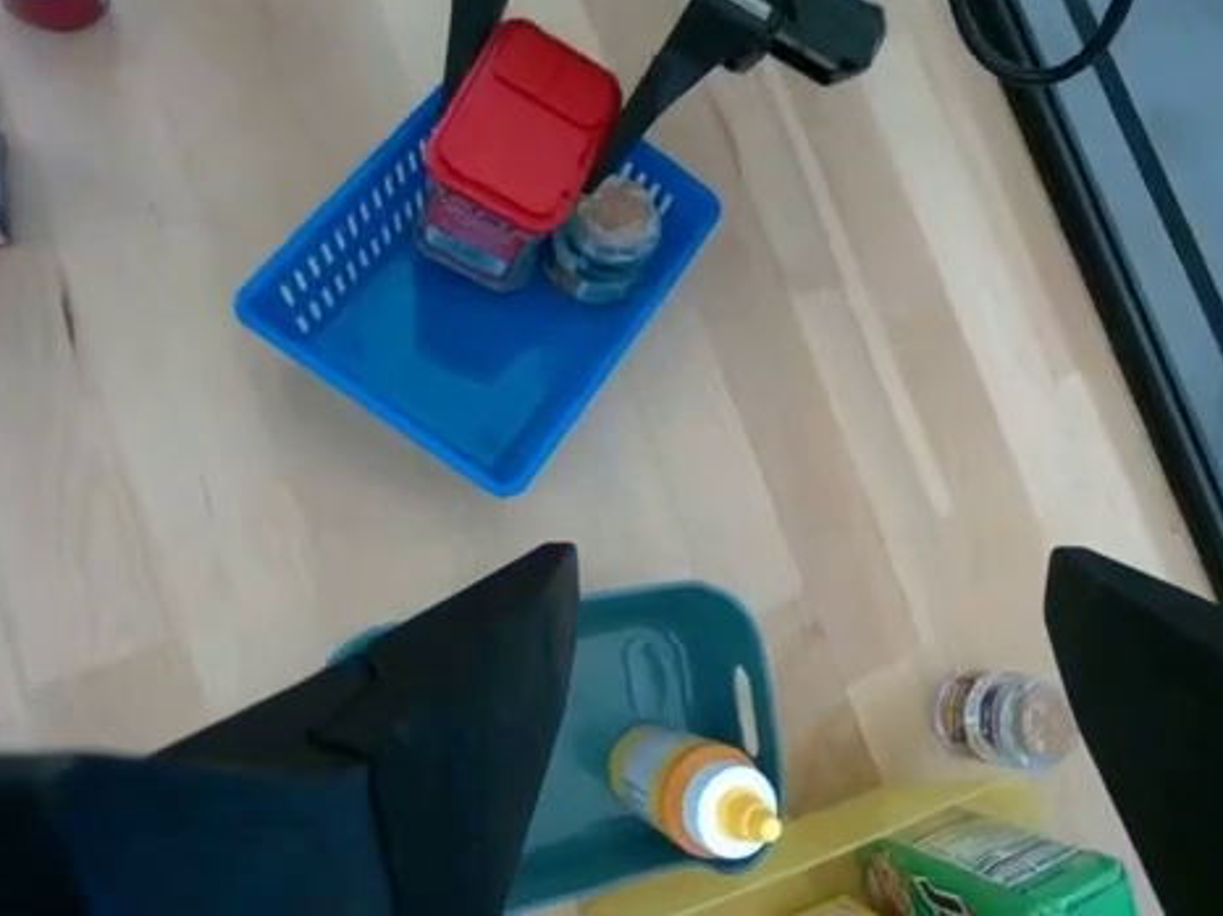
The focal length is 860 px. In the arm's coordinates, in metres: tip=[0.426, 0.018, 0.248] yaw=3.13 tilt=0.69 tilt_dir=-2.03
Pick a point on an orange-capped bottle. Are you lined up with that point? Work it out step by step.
Orange-capped bottle: pixel (696, 799)
Spot straight below the gripper: (548, 640)
Error right in the image ≈ 0.036 m
Error up in the image ≈ -0.050 m
Image right, in the arm's axes = (cos(yaw), sin(yaw)) = (cos(3.13), sin(3.13)) = (-1.000, 0.012)
Image up, in the arm's axes = (-sin(yaw), cos(yaw)) = (-0.012, -1.000)
Move = error right · image right + error up · image up = 0.036 · (-1.000, 0.012) + (-0.050) · (-0.012, -1.000) = (-0.035, 0.050) m
New position = tip + move = (0.426, 0.018) + (-0.035, 0.050) = (0.391, 0.068) m
Length of the move = √((-0.035)² + 0.050²) = 0.061 m
Lined up (within 0.02 m)? 0.061 ≥ 0.02, so no
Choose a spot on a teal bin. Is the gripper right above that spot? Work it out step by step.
Teal bin: pixel (654, 660)
Spot straight below the gripper: (548, 640)
Error right in the image ≈ 0.044 m
Error up in the image ≈ -0.007 m
Image right, in the arm's axes = (cos(yaw), sin(yaw)) = (cos(3.13), sin(3.13)) = (-1.000, 0.012)
Image up, in the arm's axes = (-sin(yaw), cos(yaw)) = (-0.012, -1.000)
Move = error right · image right + error up · image up = 0.044 · (-1.000, 0.012) + (-0.007) · (-0.012, -1.000) = (-0.044, 0.008) m
New position = tip + move = (0.426, 0.018) + (-0.044, 0.008) = (0.382, 0.026) m
Length of the move = √((-0.044)² + 0.008²) = 0.045 m
Lined up (within 0.02 m)? 0.045 ≥ 0.02, so no
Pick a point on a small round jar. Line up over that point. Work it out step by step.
Small round jar: pixel (607, 234)
Spot straight below the gripper: (548, 640)
Error right in the image ≈ 0.006 m
Error up in the image ≈ 0.151 m
Image right, in the arm's axes = (cos(yaw), sin(yaw)) = (cos(3.13), sin(3.13)) = (-1.000, 0.012)
Image up, in the arm's axes = (-sin(yaw), cos(yaw)) = (-0.012, -1.000)
Move = error right · image right + error up · image up = 0.006 · (-1.000, 0.012) + 0.151 · (-0.012, -1.000) = (-0.008, -0.151) m
New position = tip + move = (0.426, 0.018) + (-0.008, -0.151) = (0.418, -0.133) m
Length of the move = √((-0.008)² + (-0.151)²) = 0.151 m
Already lined up (within 0.02 m)? 0.151 ≥ 0.02, so no
